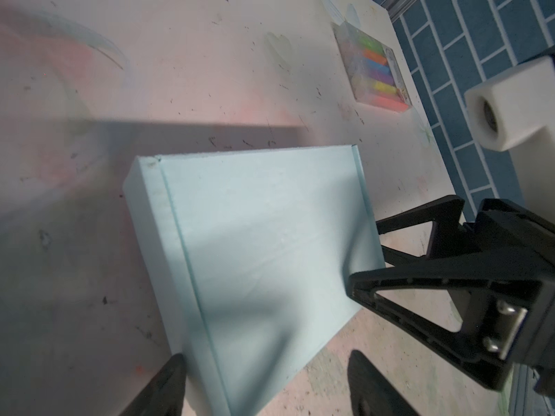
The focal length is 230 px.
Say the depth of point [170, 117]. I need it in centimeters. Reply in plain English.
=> The depth is 15.7 centimeters.
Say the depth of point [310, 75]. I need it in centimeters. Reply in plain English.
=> The depth is 28.1 centimeters.
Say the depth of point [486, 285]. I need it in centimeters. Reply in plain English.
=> The depth is 10.7 centimeters.
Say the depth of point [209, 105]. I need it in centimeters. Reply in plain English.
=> The depth is 17.9 centimeters.
